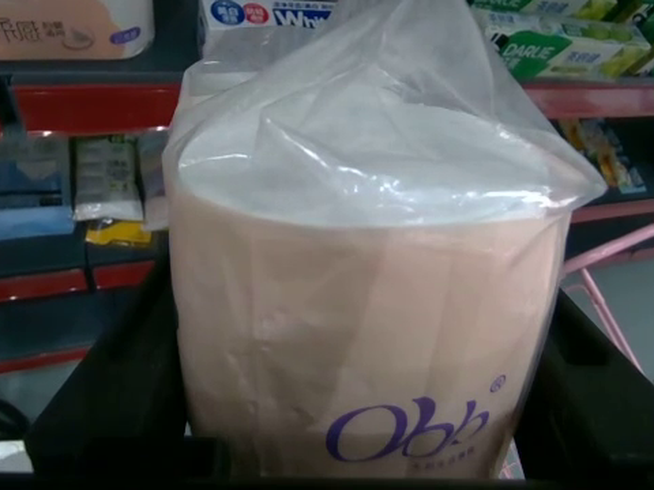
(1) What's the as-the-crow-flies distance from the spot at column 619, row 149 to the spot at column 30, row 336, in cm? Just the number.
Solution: 140.3
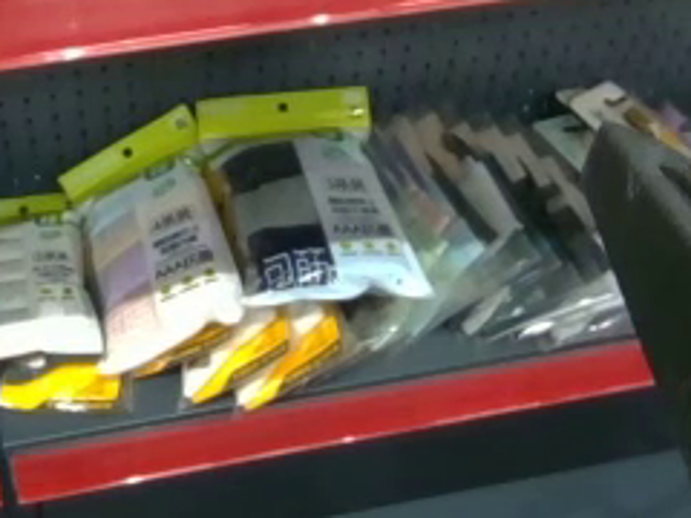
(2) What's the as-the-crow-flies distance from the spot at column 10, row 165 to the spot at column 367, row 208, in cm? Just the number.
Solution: 33.3
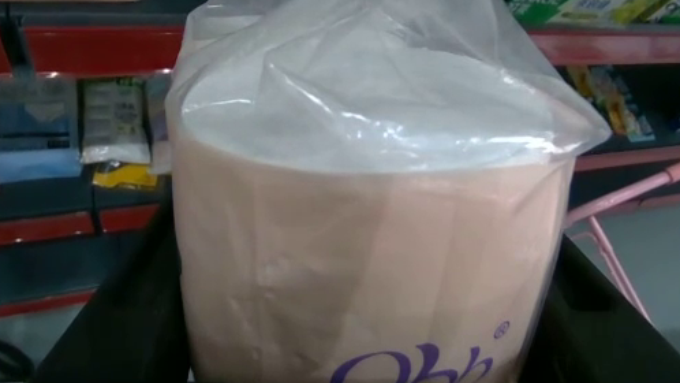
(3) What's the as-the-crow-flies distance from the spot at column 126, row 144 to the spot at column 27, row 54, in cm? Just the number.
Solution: 37.5
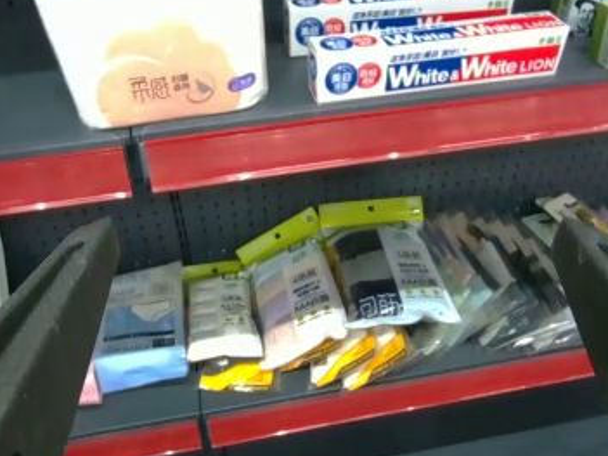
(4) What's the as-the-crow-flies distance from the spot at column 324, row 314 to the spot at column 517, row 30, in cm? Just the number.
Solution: 40.7
